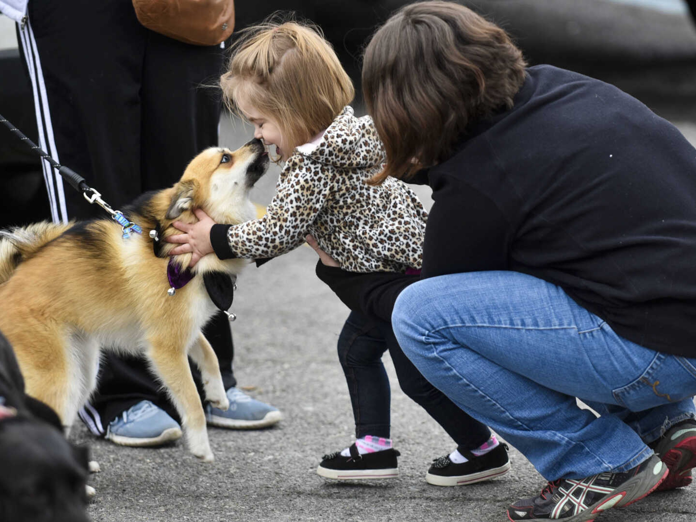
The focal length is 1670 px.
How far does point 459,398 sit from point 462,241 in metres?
0.59

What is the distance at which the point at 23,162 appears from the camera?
29.5 ft

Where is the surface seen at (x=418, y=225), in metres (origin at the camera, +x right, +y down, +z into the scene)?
(0.23, -0.11, 5.41)

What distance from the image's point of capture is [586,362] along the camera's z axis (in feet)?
14.2

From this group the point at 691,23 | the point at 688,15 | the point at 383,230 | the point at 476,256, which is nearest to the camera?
the point at 476,256

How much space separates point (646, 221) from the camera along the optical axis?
412cm

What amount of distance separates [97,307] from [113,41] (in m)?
0.96

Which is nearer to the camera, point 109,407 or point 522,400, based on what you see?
point 522,400

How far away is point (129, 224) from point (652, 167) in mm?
2066

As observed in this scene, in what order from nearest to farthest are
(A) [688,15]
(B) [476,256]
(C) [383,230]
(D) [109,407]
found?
(B) [476,256] → (C) [383,230] → (D) [109,407] → (A) [688,15]

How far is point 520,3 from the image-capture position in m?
27.2

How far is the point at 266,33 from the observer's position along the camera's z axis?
5568mm

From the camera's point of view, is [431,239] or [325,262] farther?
[325,262]

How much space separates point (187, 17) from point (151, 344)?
3.78 ft

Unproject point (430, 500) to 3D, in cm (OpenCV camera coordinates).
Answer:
(26, 75, 526)

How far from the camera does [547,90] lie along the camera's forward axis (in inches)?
176

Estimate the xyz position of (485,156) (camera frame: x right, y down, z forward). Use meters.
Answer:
(0.35, -0.26, 4.23)

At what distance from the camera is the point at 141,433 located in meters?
6.13

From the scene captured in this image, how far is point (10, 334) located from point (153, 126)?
4.15 feet

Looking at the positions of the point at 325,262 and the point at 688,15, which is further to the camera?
the point at 688,15

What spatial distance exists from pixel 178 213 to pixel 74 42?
72 centimetres

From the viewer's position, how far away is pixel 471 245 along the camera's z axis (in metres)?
4.35

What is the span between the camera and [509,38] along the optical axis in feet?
14.9
